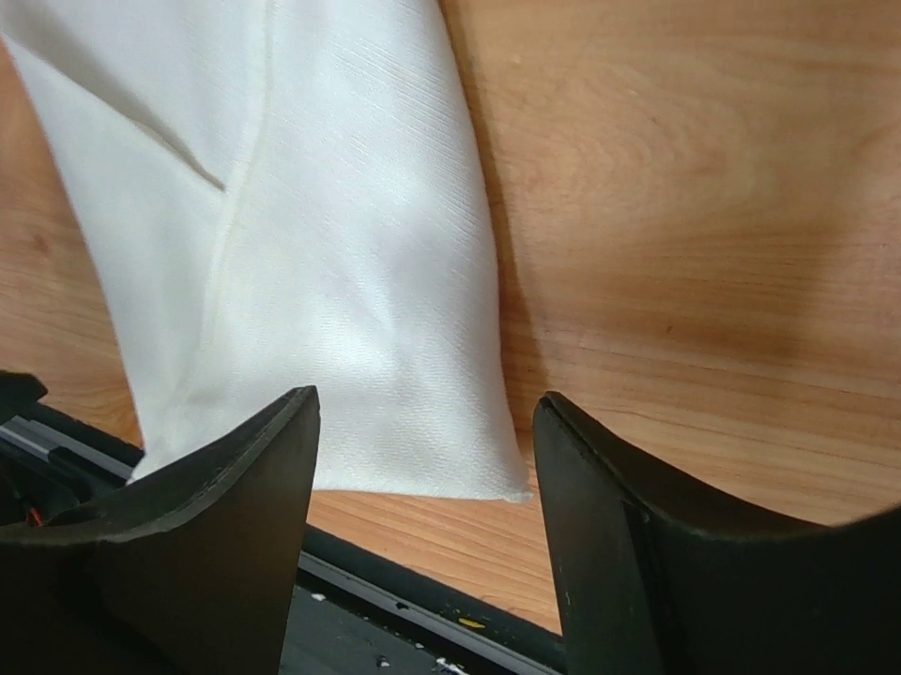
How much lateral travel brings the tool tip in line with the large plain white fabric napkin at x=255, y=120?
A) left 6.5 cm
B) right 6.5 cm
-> A
